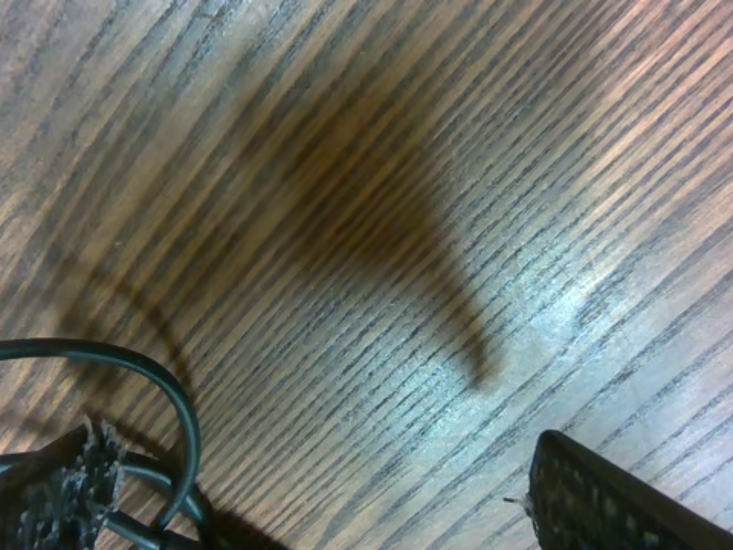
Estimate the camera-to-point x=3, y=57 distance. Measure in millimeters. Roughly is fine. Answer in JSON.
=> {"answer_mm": 81}
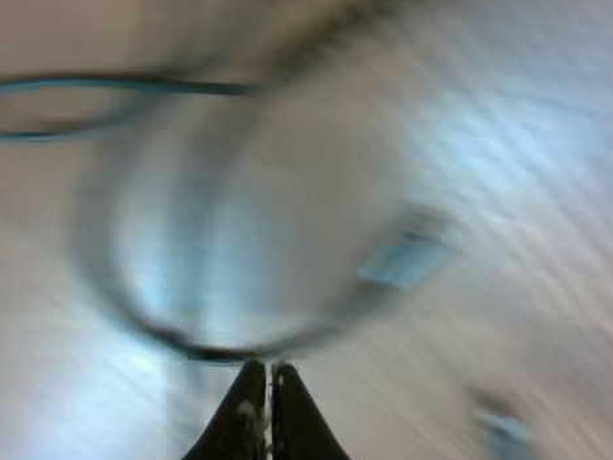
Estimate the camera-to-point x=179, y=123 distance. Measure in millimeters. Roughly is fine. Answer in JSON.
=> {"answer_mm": 141}
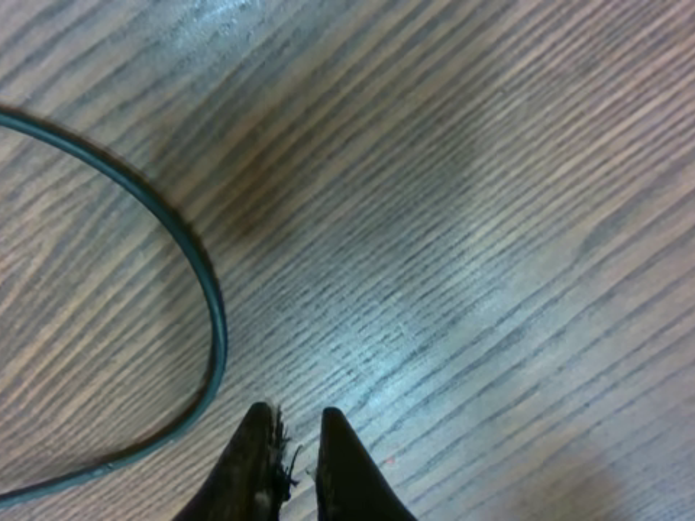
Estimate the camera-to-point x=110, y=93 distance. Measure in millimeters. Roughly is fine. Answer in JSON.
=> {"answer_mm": 107}
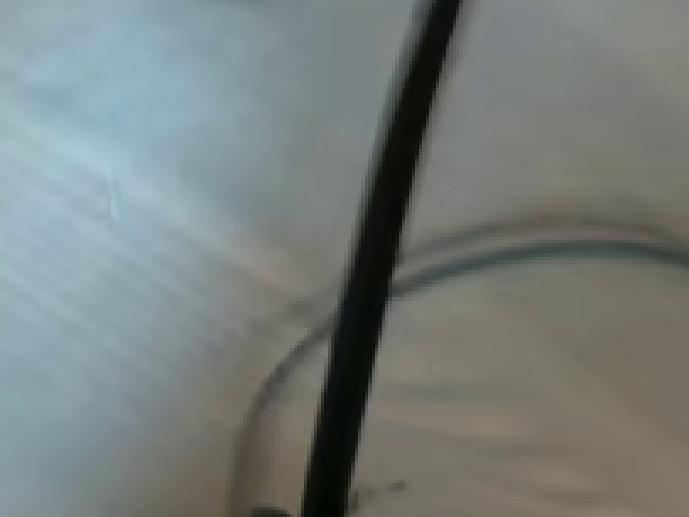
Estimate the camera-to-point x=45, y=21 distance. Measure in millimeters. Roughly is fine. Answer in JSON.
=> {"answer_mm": 237}
